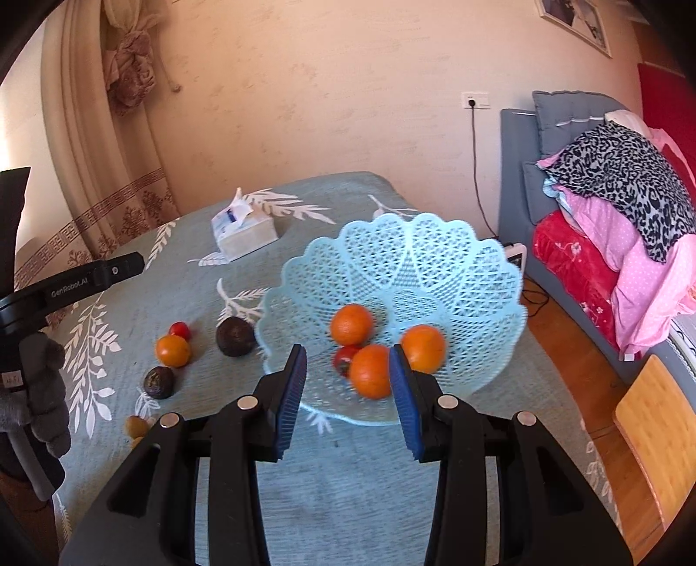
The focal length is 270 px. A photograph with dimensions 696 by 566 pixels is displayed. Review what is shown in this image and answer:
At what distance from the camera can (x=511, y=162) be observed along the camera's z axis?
111.6cm

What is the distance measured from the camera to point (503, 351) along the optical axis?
0.148m

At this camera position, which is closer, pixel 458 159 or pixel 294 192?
pixel 294 192

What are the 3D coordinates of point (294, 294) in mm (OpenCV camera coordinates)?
(-49, 9, 259)

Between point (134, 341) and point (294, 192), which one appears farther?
point (294, 192)

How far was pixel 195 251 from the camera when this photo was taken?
0.450m

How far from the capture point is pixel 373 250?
0.289 metres

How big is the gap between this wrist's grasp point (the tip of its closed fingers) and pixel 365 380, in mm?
52

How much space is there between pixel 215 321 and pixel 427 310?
0.793 ft

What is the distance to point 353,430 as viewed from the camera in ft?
0.584

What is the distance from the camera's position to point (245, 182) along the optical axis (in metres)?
1.088

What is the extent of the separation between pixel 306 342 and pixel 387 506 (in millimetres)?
154

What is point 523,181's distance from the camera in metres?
1.093

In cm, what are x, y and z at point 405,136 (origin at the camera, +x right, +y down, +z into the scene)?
(28.1, -69.2, 108.4)

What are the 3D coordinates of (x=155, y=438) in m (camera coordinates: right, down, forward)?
(-0.055, 0.044, 0.054)

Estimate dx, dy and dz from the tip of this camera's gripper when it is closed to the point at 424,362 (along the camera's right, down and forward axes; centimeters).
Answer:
(5.6, 1.8, 5.0)

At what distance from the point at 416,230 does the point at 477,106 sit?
1.280m

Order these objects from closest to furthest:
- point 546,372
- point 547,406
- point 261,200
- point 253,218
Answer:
point 547,406, point 546,372, point 253,218, point 261,200

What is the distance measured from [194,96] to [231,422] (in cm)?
128.5

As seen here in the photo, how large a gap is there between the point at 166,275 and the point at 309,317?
325 millimetres

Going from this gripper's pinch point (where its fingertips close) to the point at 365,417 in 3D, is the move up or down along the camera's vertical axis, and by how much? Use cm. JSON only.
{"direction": "down", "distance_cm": 3.9}

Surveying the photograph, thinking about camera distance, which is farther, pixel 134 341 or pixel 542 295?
pixel 542 295

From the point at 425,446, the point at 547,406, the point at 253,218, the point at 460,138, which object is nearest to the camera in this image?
the point at 425,446

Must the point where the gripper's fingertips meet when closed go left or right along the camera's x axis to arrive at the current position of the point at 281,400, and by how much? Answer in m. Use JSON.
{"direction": "left", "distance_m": 0.022}

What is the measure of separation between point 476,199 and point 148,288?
1.519 m

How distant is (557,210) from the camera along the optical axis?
0.986m

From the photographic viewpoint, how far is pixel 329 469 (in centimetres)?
15.6
